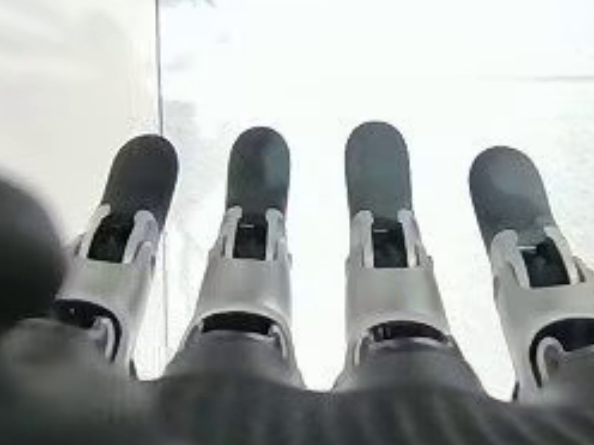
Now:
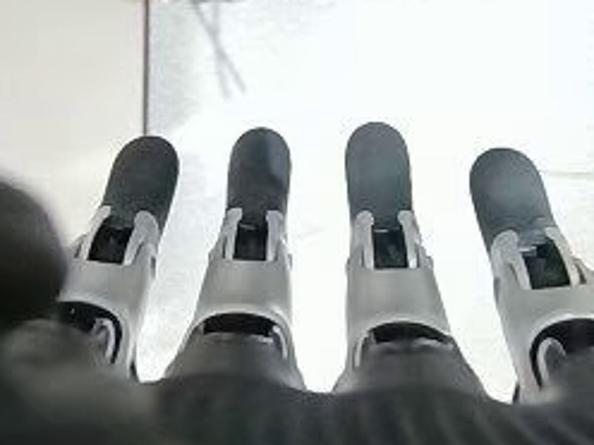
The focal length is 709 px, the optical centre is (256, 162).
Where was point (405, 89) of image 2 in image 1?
[410, 9]
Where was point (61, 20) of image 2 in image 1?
out of view
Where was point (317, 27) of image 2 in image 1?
out of view
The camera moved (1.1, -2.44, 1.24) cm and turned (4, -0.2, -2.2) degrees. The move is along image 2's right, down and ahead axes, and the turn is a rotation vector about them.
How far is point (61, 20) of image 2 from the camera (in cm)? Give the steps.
Same point in image 1: out of view, so can't triangulate
Estimated depth ≈ 34.0 cm
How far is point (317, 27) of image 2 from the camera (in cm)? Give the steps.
Same point in image 1: out of view, so can't triangulate
Estimated depth ≈ 52.2 cm
